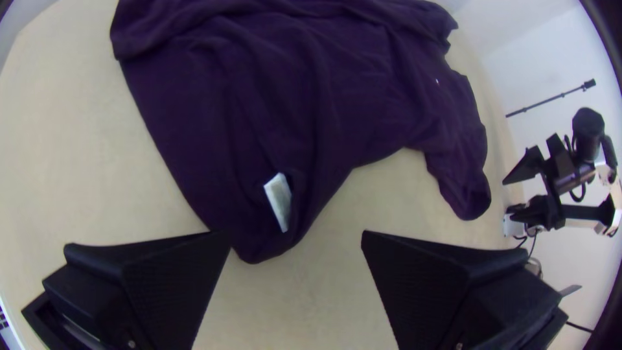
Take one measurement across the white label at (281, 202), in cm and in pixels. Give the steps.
Actual span ≈ 3.7 cm
Edge pixels: (272, 178), (289, 222)
Span in the image = √((289 - 272)² + (222 - 178)²) = 47 px
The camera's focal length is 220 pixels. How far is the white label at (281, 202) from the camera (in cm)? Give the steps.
Depth = focal length · actual span / span in the image = 220 · 3.7 / 47 = 17.3 cm
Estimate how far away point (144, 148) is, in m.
0.151
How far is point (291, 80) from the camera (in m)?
0.188
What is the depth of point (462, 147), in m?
0.282
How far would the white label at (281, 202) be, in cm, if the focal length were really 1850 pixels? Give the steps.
Depth = focal length · actual span / span in the image = 1850 · 3.7 / 47 = 145.6 cm
